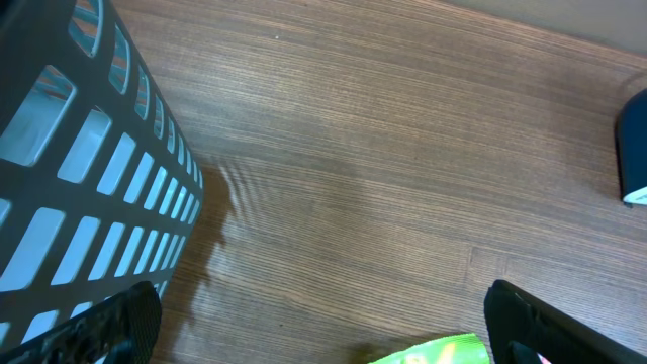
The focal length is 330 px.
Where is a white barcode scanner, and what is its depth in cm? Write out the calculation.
Position in the image: (632, 120)
Opposite edges: (631, 99), (631, 205)
Span in pixels = 205 - 99 = 106 px
Real span ~ 11.2 cm
Distance = focal length * real span / span in pixels = 330 * 11.2 / 106 = 34.9 cm
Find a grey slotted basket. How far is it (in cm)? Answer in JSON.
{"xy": [102, 193], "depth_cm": 13.6}
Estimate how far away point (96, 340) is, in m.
0.070
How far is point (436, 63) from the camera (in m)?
0.379
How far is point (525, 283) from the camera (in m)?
0.321
